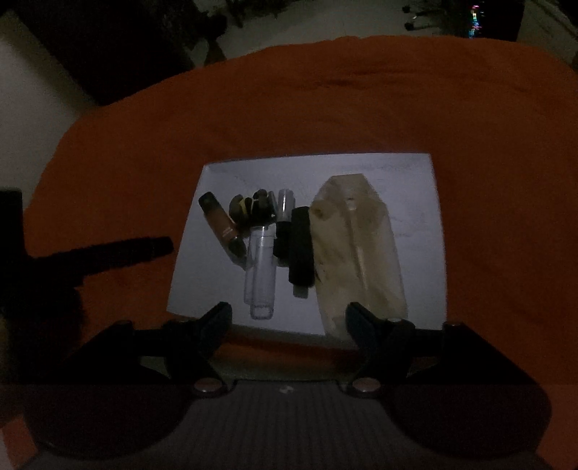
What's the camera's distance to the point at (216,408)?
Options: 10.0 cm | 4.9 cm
4.9 cm
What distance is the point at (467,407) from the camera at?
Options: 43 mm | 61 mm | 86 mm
43 mm
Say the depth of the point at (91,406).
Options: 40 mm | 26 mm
40 mm
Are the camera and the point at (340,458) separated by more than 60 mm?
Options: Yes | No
No
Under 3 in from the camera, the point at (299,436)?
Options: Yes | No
Yes
